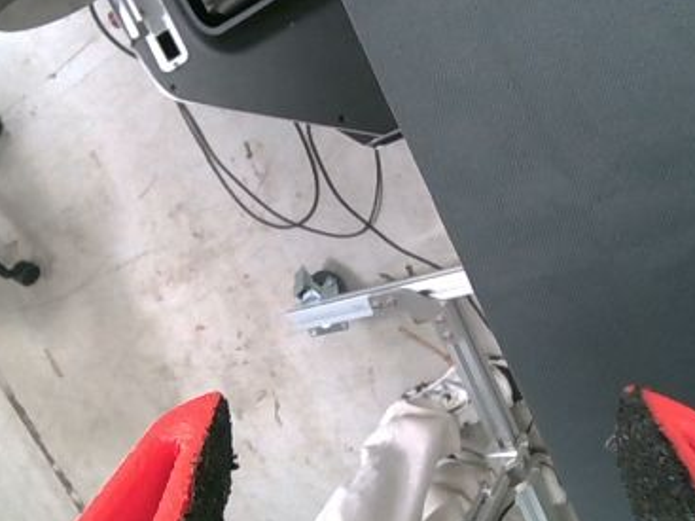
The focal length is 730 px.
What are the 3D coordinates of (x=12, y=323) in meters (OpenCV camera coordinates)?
(-1.004, 0.187, 2.204)

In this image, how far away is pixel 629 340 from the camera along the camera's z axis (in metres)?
0.246

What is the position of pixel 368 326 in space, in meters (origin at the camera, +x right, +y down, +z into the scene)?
(0.044, 0.138, 1.539)

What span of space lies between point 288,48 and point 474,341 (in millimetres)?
610

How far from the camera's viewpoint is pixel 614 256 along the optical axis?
0.238m

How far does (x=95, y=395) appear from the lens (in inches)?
83.80

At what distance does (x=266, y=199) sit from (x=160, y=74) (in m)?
0.506

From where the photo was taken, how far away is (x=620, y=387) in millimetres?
255

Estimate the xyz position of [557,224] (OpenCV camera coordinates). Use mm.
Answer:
(70, -12, 243)

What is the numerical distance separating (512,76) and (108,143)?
1.595m

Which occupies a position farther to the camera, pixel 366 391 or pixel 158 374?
pixel 158 374

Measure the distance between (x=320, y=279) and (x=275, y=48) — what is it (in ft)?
2.062

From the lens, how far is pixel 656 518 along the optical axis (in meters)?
0.084

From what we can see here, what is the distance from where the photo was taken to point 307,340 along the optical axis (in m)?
1.638

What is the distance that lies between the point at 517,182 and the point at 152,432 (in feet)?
0.609

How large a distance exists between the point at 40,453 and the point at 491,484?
67.25 inches

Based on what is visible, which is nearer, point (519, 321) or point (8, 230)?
point (519, 321)

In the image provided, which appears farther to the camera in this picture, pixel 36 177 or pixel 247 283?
pixel 36 177

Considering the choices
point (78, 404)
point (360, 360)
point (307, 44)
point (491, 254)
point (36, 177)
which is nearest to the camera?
point (491, 254)

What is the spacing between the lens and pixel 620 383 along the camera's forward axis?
0.836ft

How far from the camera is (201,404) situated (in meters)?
0.087

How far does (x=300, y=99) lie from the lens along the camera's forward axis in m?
0.980

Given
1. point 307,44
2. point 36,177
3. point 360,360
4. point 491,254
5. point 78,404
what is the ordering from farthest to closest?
point 78,404, point 36,177, point 360,360, point 307,44, point 491,254
